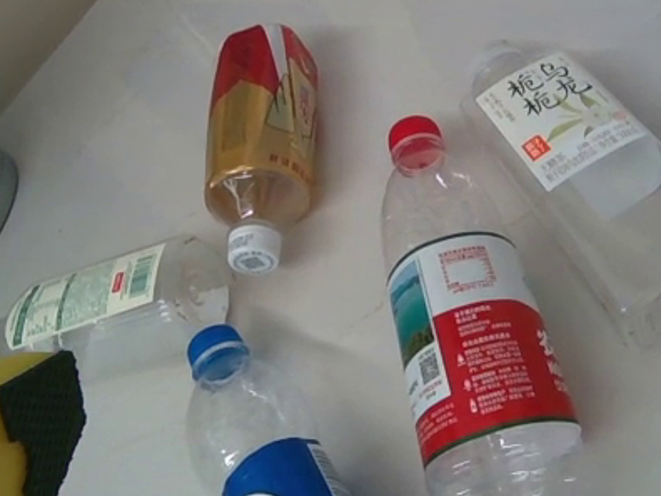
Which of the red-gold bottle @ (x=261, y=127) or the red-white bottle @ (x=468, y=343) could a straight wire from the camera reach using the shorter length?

the red-white bottle

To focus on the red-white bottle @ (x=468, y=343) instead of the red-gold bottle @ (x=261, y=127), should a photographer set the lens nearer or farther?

nearer

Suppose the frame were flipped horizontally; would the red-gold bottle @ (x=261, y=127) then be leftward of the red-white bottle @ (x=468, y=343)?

no

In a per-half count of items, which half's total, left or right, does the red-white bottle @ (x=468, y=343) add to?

right

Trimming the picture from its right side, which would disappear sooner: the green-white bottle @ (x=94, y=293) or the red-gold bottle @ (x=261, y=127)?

the red-gold bottle

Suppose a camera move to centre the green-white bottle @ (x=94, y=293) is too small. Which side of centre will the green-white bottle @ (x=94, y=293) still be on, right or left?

left

